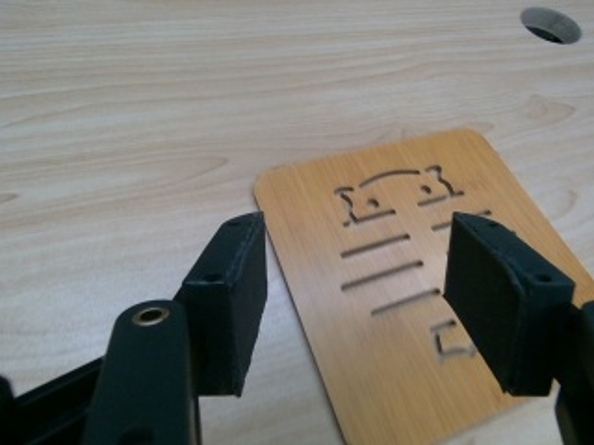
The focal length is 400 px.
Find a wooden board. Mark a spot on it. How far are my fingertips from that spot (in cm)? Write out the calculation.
Where the fingertips would meet: pixel (352, 249), depth ≈ 11.4 cm
Wooden board: pixel (359, 206), depth ≈ 20.4 cm
Forward = object depth - fingertip depth = 20.4 - 11.4 = 9.0 cm
Right of the fingertips ≈ 1.1 cm
Down from the fingertips ≈ -1.6 cm
Total distance = √(forward² + right² + down²) = √(9.0² + 1.1² + (-1.6)²) = 9.2 cm
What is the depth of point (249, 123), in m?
0.23
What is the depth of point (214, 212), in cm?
19.4
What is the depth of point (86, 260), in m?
0.17
